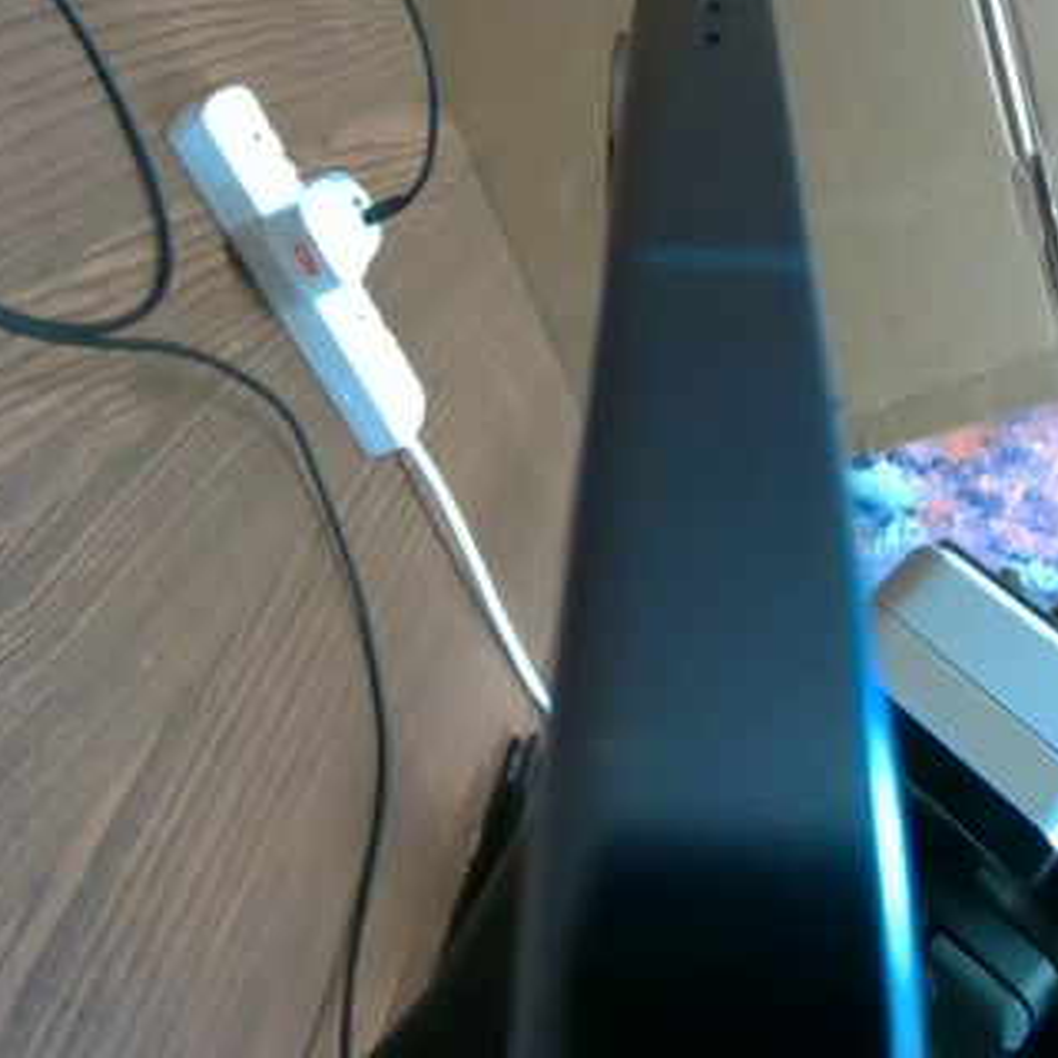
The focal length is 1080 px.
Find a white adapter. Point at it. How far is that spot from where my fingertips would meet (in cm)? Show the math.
Where the fingertips would meet: at (606, 844), depth ≈ 9.5 cm
White adapter: at (293, 223), depth ≈ 52.8 cm
Forward = object depth − fingertip depth = 52.8 − 9.5 = 43.3 cm
Right of the fingertips ≈ -15.8 cm
Down from the fingertips ≈ -15.1 cm
Straight-line distance = √(forward² + right² + down²) = √(43.3² + (-15.8)² + (-15.1)²) = 48.5 cm
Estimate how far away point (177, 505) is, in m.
0.45
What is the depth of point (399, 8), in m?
0.87
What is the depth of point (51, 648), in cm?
37.0
